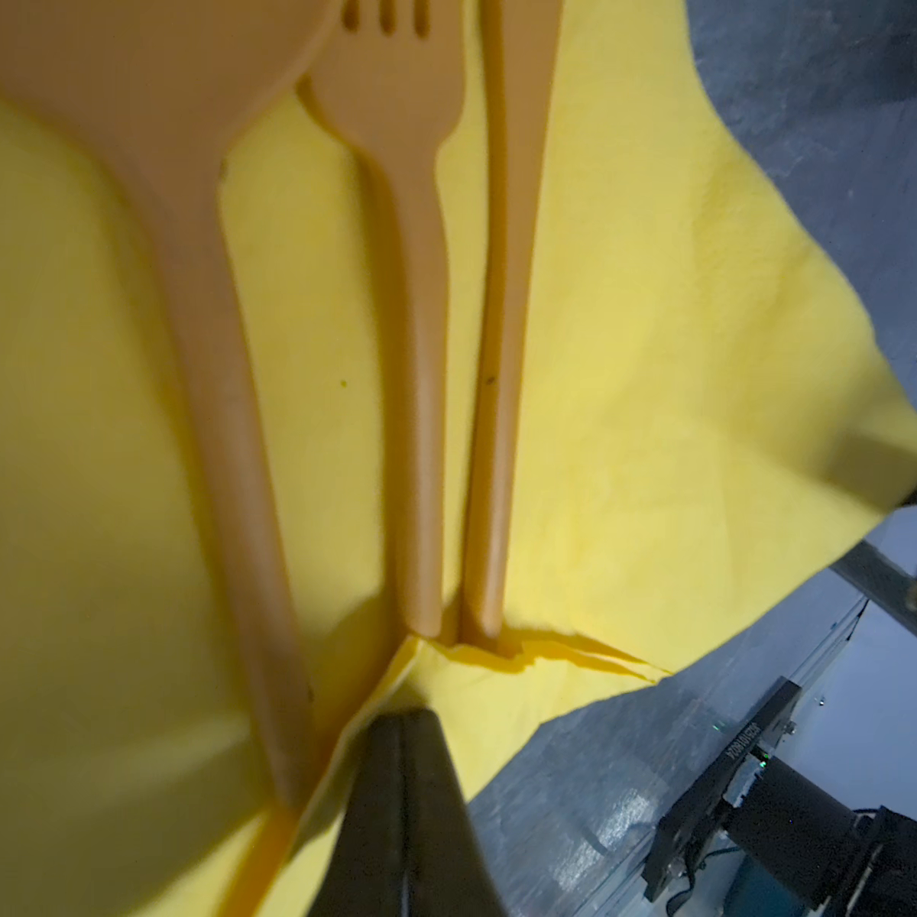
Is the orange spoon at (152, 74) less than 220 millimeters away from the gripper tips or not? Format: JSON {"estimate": true}
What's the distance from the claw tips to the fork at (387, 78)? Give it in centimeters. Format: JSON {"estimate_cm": 9.7}
